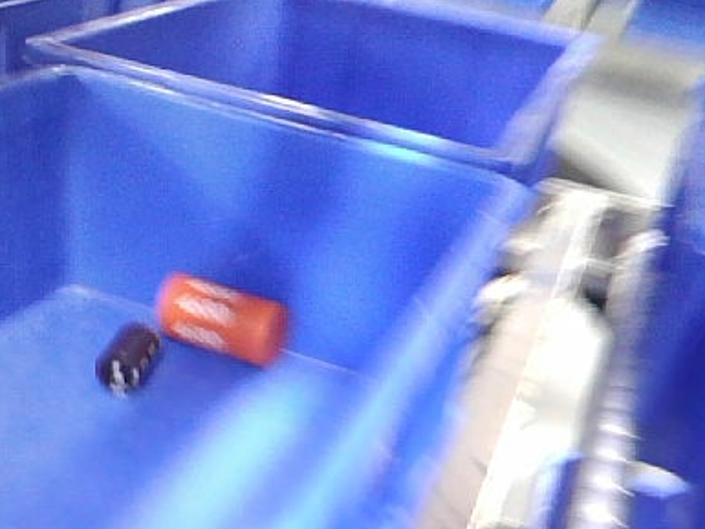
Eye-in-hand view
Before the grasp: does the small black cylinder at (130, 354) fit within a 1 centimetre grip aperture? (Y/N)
N
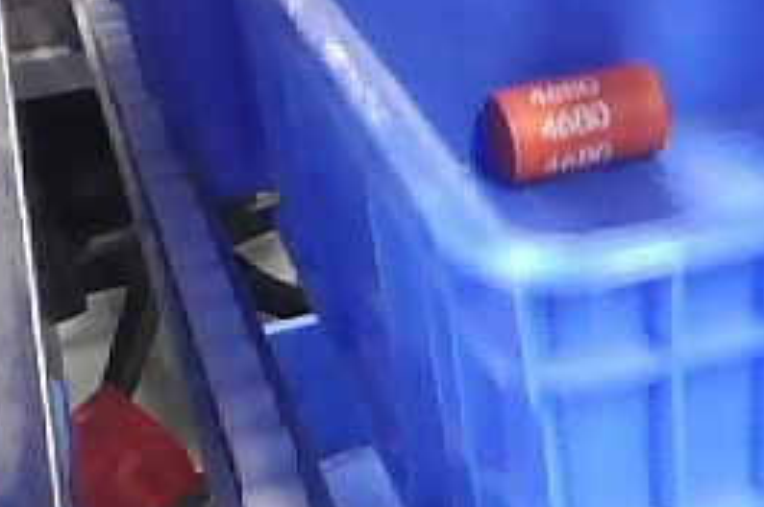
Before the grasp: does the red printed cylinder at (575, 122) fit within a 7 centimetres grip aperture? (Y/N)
Y
